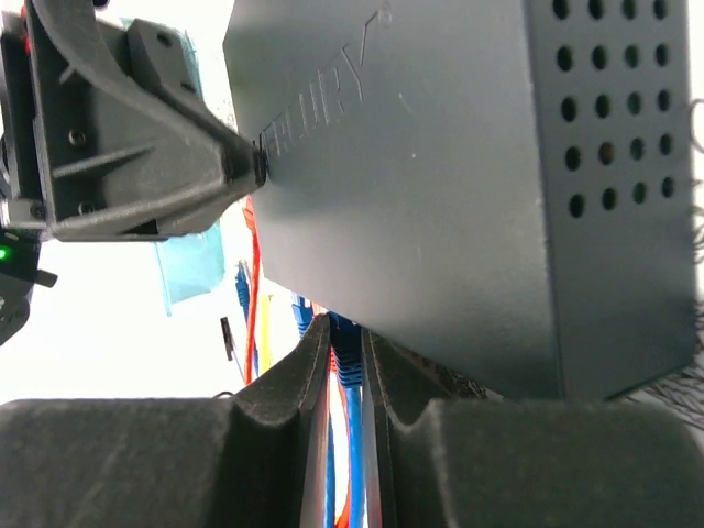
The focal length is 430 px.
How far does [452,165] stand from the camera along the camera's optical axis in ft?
0.209

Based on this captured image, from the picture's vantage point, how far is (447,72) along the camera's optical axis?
60mm

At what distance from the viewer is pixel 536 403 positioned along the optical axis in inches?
1.34

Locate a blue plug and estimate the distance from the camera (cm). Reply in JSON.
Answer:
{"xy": [348, 359], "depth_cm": 13.1}

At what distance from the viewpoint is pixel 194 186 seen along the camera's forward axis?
5.60 inches

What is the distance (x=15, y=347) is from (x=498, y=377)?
0.801 meters

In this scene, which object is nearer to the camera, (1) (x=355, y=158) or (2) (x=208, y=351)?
(1) (x=355, y=158)

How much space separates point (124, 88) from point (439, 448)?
0.171m

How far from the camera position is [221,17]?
0.285m

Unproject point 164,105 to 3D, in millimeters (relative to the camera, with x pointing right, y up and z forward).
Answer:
(-67, 59, 153)

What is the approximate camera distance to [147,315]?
72.2cm

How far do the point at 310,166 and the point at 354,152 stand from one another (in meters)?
0.026

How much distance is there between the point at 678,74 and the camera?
0.057m

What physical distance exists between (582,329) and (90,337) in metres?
0.792

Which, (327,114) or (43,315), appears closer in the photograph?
(327,114)

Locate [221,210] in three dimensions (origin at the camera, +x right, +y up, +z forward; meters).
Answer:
(-0.052, 0.023, 0.172)

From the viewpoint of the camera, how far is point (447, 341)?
7.6 cm
